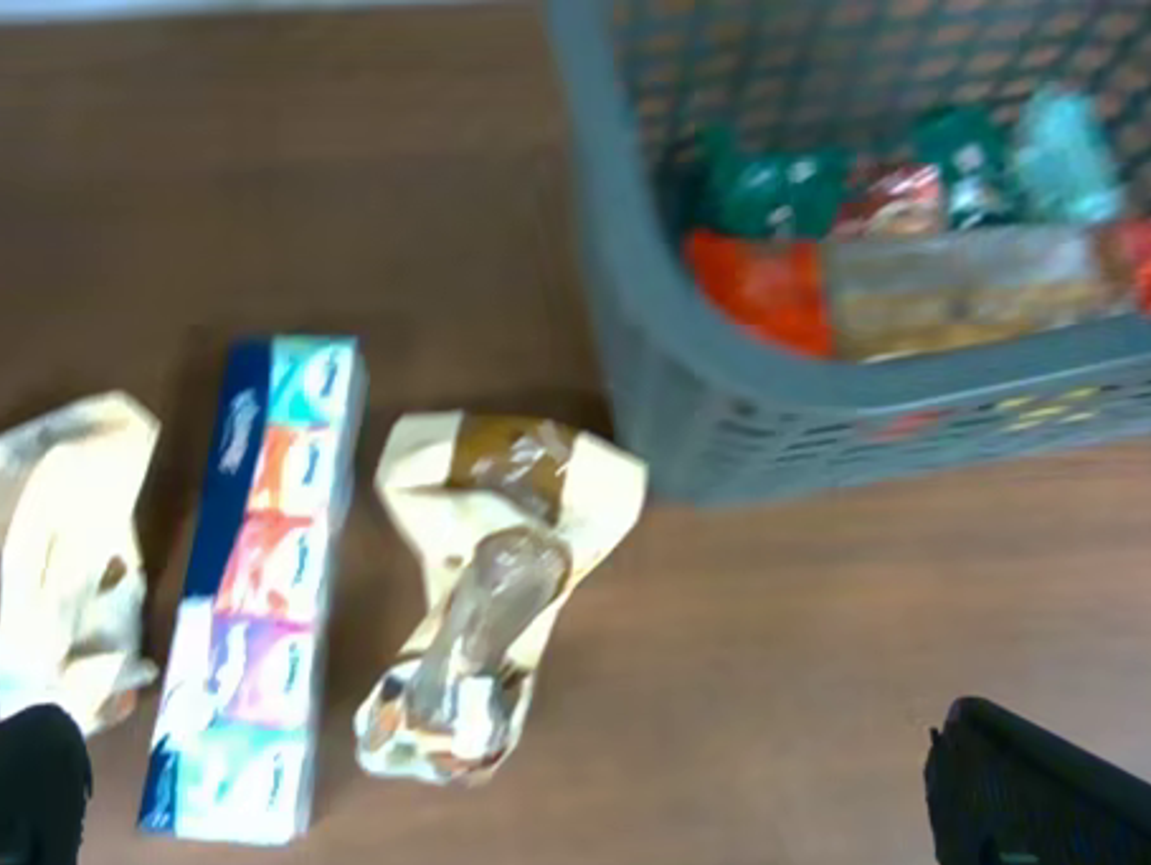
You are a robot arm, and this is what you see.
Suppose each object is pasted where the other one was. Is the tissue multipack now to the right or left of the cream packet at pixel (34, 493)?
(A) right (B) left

B

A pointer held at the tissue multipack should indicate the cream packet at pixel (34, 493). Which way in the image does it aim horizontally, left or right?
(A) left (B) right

A

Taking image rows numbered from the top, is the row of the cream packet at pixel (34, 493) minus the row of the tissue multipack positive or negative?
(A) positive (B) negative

B

